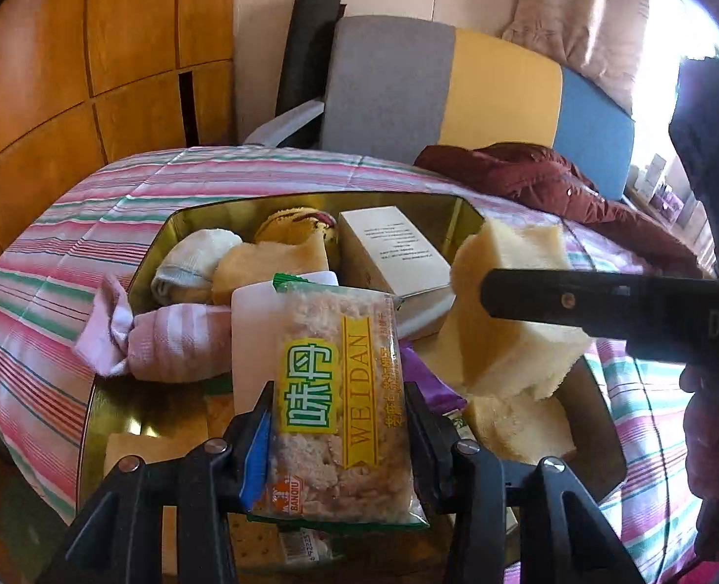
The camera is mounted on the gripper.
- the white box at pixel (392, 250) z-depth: 7.8 in
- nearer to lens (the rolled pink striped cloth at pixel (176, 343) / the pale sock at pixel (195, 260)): the rolled pink striped cloth
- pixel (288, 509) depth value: 2.9 in
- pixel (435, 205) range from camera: 10.9 in
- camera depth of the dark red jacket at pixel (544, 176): 14.2 in
